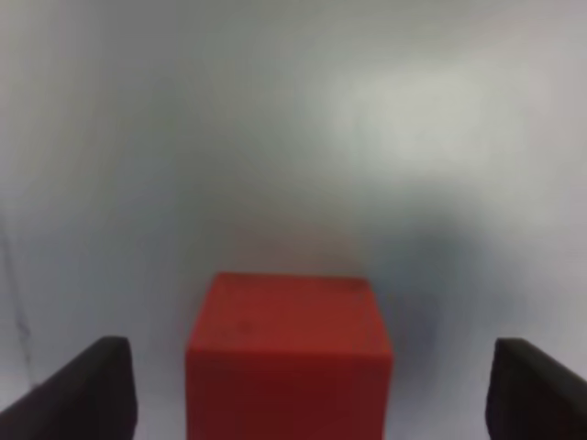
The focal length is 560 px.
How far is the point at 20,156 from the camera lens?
0.126m

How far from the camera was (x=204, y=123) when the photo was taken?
0.414 ft

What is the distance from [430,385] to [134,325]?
78 millimetres

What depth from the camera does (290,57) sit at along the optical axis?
0.403 ft

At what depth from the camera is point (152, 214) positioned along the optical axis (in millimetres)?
131

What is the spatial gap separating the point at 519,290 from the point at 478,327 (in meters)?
0.014

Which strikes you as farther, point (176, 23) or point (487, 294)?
point (487, 294)

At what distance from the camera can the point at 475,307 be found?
0.142m

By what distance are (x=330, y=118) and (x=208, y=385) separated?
2.50 inches

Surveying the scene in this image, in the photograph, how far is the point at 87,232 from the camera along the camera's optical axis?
13.2cm

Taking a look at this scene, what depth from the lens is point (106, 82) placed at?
0.400ft

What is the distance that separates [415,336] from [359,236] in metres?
0.031

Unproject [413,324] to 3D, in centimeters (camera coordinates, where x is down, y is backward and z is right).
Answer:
(2.8, -14.3, 3.1)

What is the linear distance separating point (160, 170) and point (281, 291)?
0.131ft

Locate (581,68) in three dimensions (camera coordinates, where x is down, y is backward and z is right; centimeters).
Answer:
(-3.3, -12.5, 6.4)

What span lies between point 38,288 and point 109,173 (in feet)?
0.114

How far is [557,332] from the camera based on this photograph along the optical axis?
0.471 feet

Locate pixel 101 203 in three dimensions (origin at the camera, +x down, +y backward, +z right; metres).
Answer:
(-0.003, -0.130, -0.044)

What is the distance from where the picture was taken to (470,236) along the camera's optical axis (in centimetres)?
13.7
